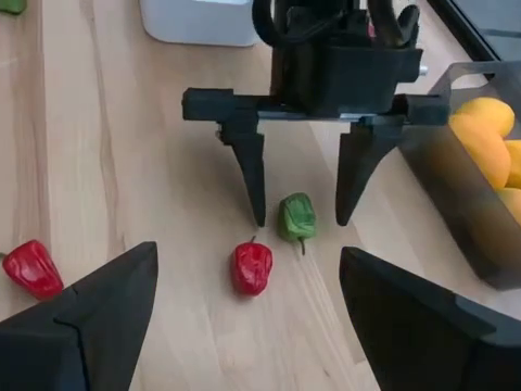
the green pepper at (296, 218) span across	28 mm
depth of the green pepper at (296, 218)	261 mm
